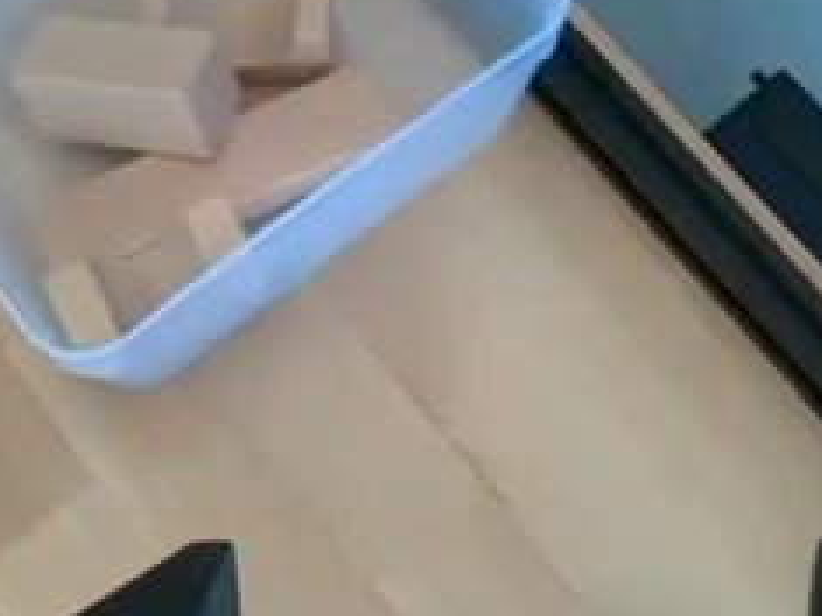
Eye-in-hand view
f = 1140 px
need width of the block near (127, 89)
a) 0.036 m
b) 0.078 m

a

The block near (127, 89) — how long is it?
a) 0.019 m
b) 0.070 m
c) 0.010 m
d) 0.036 m

b

Find the depth of the block near (127, 89).
a) 1.367 m
b) 0.688 m
c) 0.346 m
d) 0.174 m

c

